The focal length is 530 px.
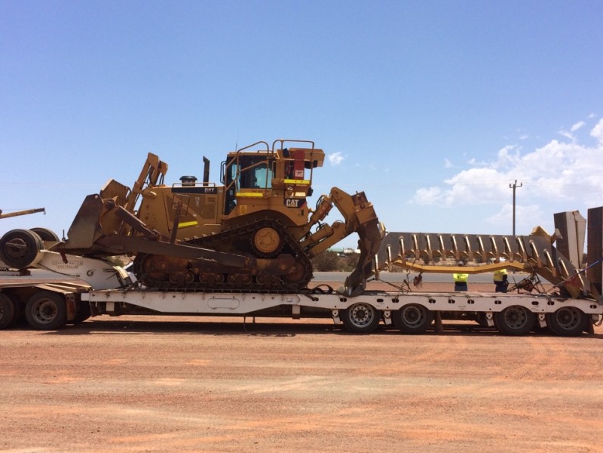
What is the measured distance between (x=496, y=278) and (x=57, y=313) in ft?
39.0

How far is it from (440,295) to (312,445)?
7697 mm

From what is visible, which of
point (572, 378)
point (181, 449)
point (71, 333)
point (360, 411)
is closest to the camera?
point (181, 449)

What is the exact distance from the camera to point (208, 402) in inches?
260

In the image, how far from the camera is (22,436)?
5.43m

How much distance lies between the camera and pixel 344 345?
415 inches

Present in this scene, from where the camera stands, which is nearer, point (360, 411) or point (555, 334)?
point (360, 411)

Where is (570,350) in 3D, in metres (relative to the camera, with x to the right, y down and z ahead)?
(5.33, 2.45, 10.44)

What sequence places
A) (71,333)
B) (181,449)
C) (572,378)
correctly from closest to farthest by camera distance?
(181,449) → (572,378) → (71,333)

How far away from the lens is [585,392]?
7361 millimetres

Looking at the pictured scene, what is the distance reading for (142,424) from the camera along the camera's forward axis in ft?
19.0

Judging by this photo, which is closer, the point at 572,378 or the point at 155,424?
the point at 155,424

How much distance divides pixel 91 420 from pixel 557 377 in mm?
6743

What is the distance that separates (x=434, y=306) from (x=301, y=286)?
122 inches

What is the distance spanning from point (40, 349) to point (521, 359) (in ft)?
28.6

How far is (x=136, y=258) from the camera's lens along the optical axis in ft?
41.6

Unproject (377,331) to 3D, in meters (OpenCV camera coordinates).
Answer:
(1.78, 2.47, 12.45)

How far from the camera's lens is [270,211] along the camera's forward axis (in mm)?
12530

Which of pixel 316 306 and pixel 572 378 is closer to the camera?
pixel 572 378

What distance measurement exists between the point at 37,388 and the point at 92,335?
425 centimetres

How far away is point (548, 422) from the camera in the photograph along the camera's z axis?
603 cm

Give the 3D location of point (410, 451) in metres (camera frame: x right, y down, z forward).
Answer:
(1.06, 2.17, 5.13)

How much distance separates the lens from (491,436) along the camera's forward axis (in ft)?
18.2
